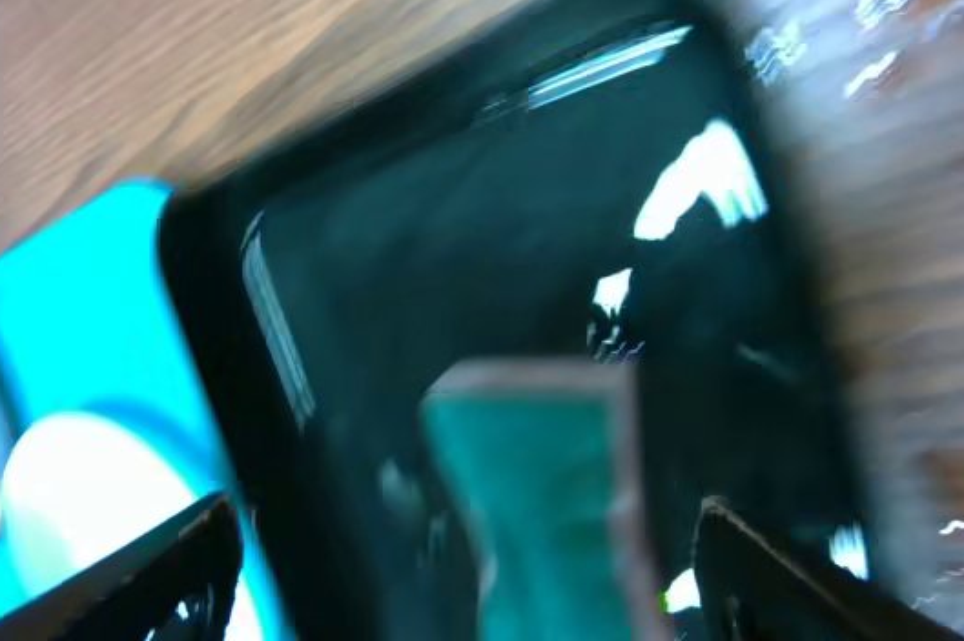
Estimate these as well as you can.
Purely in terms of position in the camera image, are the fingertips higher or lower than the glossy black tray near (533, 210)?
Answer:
Lower.
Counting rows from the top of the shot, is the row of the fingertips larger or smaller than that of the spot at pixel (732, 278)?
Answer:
Larger.
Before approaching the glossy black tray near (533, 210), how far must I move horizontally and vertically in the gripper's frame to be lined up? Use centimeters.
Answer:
Right by 1.9cm, up by 2.6cm.
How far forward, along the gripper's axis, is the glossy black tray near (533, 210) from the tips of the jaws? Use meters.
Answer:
~0.098m.
